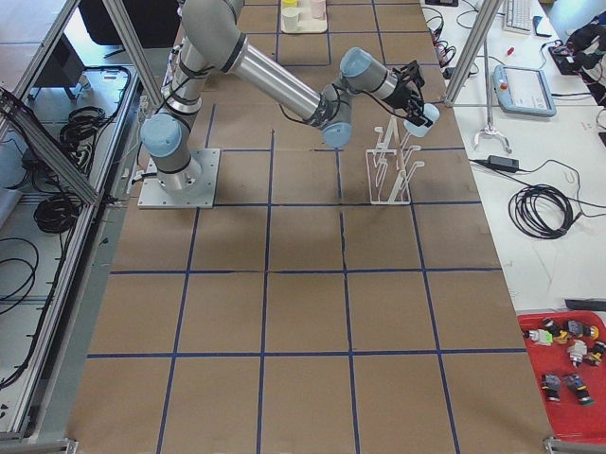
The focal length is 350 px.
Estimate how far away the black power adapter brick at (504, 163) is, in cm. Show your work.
Endpoints: (488, 161), (519, 165)
Real size ≈ 11.7 cm
Size in pixels = √((519 − 488)² + (165 − 161)²) = 31 px
Depth = focal length × real size / size in pixels = 350 × 11.7 / 31 = 132.1 cm
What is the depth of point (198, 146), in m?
1.302
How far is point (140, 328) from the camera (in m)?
0.979
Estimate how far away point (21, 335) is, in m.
1.623
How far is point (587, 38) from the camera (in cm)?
185.9
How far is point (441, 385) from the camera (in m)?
0.899
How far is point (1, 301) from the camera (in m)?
1.696
